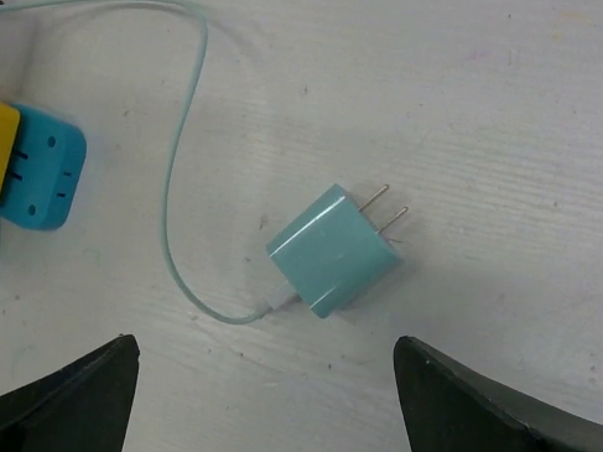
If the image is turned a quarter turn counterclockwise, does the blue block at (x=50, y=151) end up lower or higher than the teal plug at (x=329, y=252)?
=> Lower
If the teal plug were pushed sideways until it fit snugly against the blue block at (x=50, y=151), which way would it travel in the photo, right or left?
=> Left
